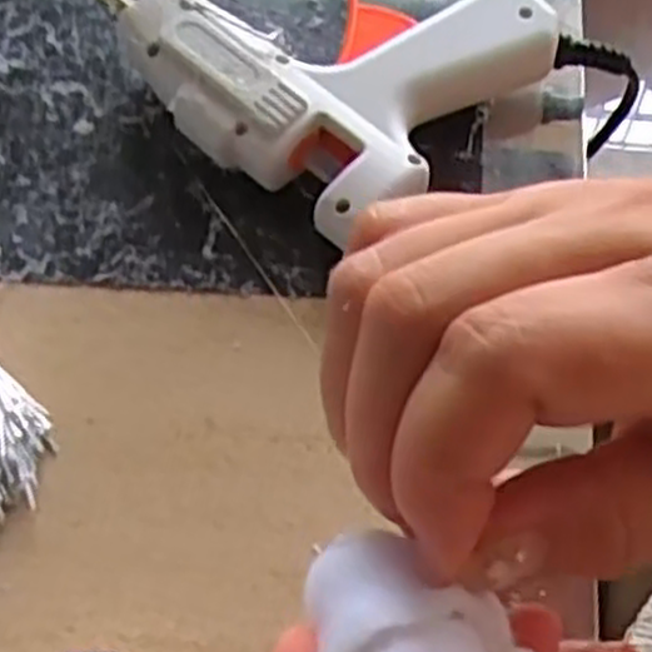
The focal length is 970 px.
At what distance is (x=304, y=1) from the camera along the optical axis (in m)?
0.363

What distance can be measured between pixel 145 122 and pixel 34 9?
0.067 metres

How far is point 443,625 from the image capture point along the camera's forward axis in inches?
5.75

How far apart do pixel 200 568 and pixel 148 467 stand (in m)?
0.034

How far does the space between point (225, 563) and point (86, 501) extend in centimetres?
4.3

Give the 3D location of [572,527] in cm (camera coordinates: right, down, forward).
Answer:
(3.9, 3.2, 15.0)

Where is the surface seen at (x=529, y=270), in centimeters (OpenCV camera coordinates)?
(3.2, -0.9, 15.0)

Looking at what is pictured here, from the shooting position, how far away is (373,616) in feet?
0.477

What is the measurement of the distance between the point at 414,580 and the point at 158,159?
0.707ft

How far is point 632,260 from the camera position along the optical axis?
14.9 centimetres

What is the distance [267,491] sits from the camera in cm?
27.8

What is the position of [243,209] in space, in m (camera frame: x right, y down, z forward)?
(-0.026, -0.038, 0.320)

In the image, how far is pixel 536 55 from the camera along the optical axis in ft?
1.060

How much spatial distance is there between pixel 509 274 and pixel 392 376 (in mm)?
24

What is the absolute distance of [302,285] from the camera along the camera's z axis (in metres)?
0.307

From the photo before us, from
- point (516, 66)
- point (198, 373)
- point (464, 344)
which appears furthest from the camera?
point (516, 66)

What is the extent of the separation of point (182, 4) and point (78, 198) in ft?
0.237

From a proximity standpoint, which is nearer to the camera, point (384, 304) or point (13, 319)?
point (384, 304)

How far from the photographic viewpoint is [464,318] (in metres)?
0.145

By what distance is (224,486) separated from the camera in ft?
0.913

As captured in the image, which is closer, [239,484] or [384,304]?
[384,304]

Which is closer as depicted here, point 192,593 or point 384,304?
point 384,304

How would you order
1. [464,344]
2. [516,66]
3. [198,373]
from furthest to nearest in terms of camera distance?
[516,66], [198,373], [464,344]
